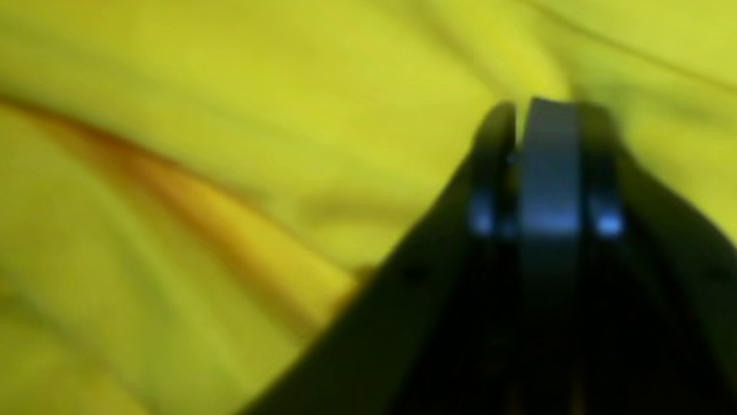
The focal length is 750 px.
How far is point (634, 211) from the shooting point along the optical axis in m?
0.088

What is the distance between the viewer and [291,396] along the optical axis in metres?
0.070

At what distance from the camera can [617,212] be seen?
0.088 meters

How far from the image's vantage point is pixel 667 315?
0.245 ft

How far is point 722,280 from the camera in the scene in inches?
2.92
